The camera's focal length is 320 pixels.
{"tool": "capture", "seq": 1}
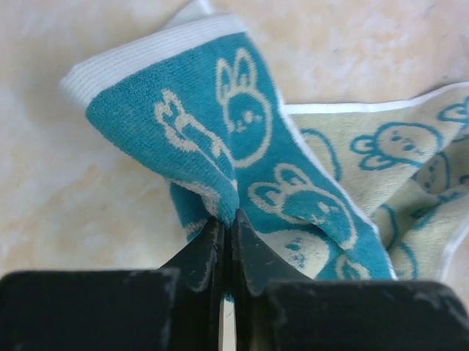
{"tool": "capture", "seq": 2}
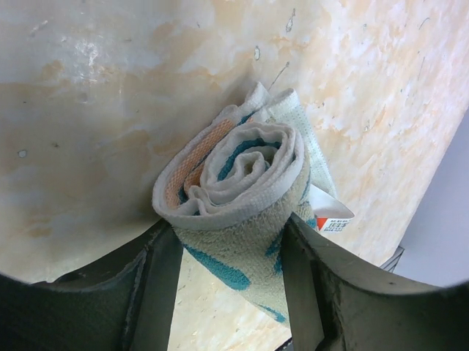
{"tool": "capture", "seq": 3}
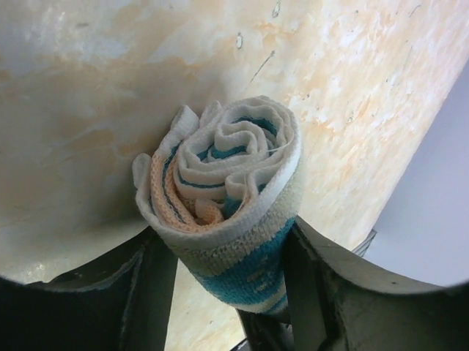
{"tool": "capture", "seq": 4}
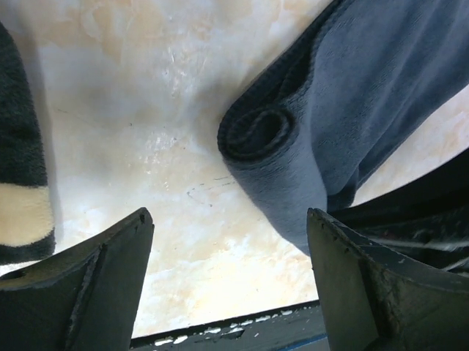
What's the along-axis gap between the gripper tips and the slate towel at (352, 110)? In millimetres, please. roughly 94 mm
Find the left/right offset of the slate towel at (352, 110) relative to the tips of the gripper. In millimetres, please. 85 mm right
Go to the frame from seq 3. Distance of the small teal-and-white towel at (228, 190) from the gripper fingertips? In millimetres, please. roughly 50 mm
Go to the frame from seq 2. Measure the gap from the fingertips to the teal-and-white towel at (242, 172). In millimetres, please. roughly 33 mm
